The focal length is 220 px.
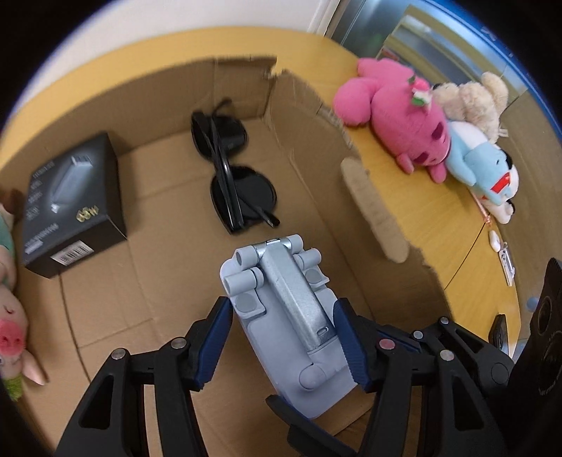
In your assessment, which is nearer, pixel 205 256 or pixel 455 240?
pixel 205 256

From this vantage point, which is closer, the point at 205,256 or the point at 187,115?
the point at 205,256

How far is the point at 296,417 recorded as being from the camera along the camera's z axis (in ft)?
0.26

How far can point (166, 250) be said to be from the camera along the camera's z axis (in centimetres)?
15.2

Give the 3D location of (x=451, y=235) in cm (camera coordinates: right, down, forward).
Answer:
(26.8, -1.3, 26.4)

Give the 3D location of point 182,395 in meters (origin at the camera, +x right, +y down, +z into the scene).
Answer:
(-0.030, 0.046, 0.048)

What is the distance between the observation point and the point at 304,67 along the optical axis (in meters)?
0.32

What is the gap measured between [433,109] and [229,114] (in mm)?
260

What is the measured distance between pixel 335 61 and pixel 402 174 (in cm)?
37.4

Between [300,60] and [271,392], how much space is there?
543 mm

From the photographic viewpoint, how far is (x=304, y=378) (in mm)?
92

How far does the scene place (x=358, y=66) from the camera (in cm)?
35.7

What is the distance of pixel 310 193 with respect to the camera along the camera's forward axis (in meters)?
0.20

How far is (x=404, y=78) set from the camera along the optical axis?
0.25 metres

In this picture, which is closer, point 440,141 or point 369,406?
point 369,406

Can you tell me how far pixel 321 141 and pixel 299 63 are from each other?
31.5cm

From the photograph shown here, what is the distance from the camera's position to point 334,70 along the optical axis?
353 millimetres

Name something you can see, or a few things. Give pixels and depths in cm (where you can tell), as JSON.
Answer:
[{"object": "dark phone", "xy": [498, 330]}, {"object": "beige plush", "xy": [470, 95]}, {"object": "blue-white plush", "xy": [488, 173]}, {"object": "open cardboard box", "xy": [382, 224], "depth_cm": 13.2}, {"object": "pig plush", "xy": [10, 316]}, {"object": "pink plush", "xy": [397, 112], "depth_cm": 21.8}]
